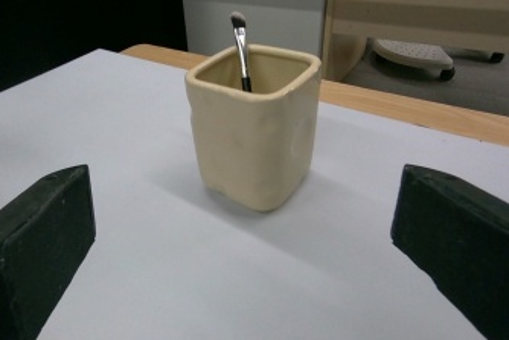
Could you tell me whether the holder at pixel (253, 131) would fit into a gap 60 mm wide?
Nope.
